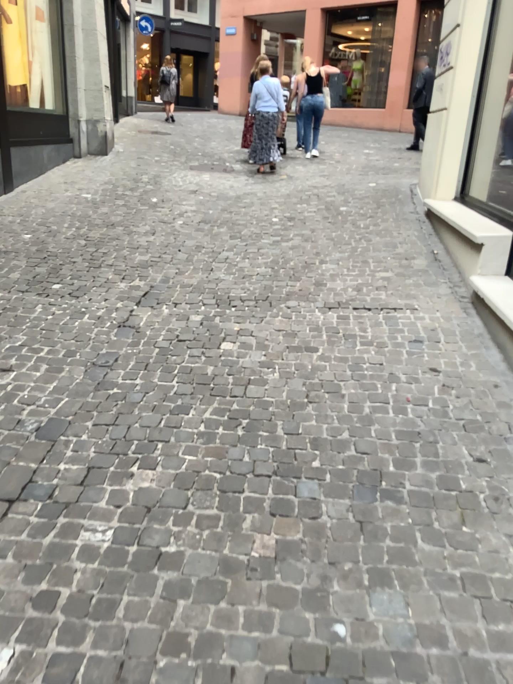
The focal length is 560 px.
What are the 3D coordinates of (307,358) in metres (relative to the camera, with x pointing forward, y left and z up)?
(3.20, -0.29, -0.13)

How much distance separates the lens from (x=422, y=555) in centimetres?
188

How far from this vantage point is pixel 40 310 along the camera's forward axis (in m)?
3.76

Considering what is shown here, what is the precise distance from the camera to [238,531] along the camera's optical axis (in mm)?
1974

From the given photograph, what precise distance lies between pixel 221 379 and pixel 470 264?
7.43 ft

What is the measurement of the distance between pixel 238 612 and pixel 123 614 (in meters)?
0.34

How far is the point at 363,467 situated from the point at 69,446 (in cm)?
125

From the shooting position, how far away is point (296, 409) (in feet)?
8.88

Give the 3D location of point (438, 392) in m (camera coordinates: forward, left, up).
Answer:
(2.84, -0.92, -0.29)

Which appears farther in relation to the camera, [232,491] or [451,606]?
[232,491]

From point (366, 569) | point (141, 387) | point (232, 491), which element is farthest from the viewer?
point (141, 387)

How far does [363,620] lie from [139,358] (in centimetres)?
196

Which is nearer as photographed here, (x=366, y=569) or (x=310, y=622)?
(x=310, y=622)

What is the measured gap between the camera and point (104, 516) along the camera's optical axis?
204 centimetres

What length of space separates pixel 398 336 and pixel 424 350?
215 mm

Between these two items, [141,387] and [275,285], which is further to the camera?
[275,285]

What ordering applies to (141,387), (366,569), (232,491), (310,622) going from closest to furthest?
(310,622), (366,569), (232,491), (141,387)

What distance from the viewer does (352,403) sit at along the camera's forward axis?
275 cm

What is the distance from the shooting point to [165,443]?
2.46 m

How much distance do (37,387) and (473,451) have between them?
2.10 metres

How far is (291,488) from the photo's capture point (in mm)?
2182

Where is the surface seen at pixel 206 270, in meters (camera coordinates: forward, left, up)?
(4.54, 0.40, 0.52)

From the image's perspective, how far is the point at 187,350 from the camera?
10.8 feet
